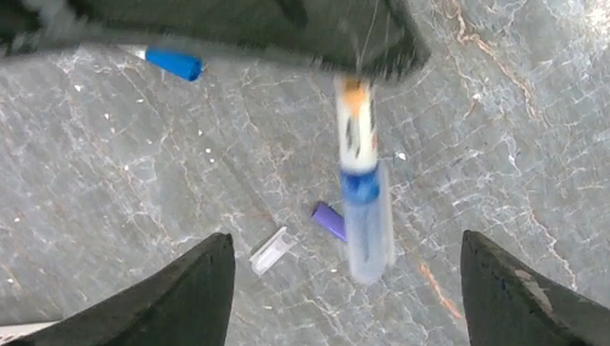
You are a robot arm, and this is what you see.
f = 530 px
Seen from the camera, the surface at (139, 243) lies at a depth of 42.9 centimeters.
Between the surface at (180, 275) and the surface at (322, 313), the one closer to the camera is the surface at (180, 275).
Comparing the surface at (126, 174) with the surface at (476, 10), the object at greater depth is the surface at (126, 174).
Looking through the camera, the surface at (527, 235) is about 31.7 centimeters away.
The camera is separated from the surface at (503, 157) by 29.9 centimeters.
